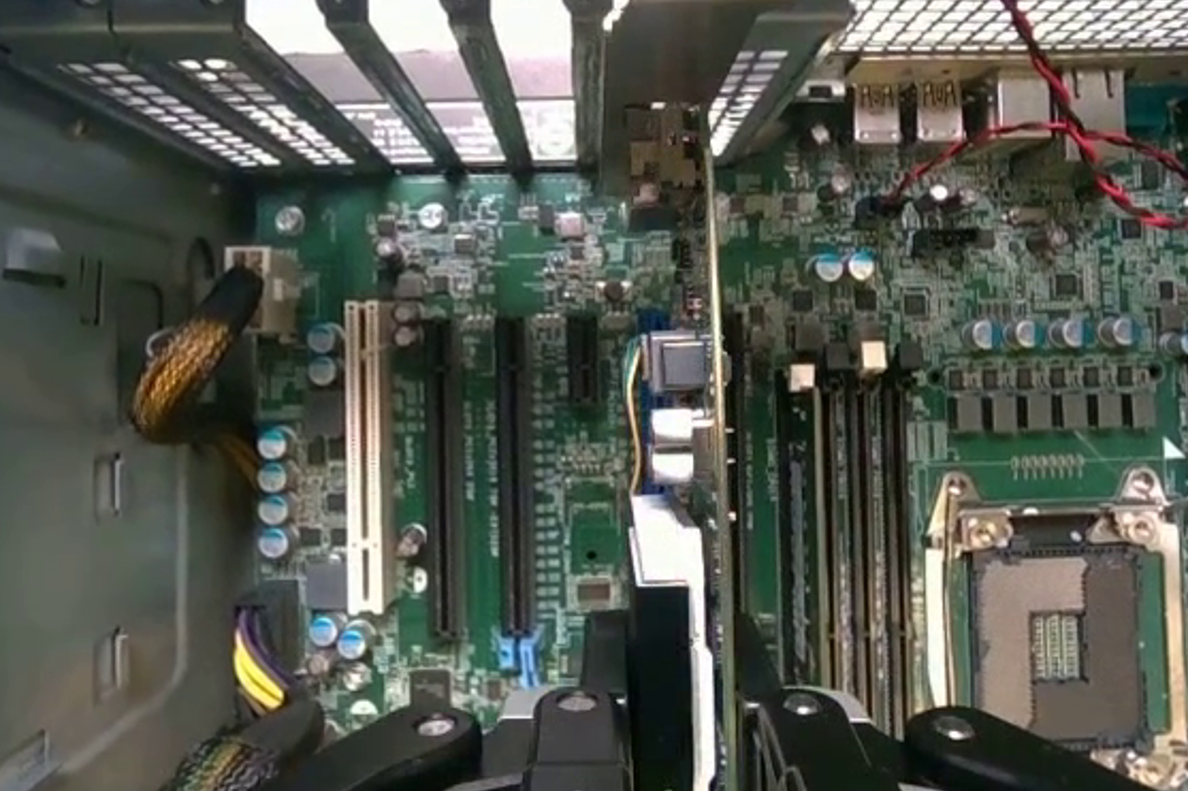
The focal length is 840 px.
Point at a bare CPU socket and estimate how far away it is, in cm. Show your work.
Position in the image: (1058, 627)
Endpoints: (974, 649), (1138, 645)
Apparent span = sqrt((1138 - 974)^2 + (649 - 645)^2) = 164 px
Physical span: about 4.9 cm
Distance = focal length * physical span / apparent span = 840 * 4.9 / 164 = 25.1 cm
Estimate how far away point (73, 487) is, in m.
0.170
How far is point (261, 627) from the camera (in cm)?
21.2
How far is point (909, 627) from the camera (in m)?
0.241
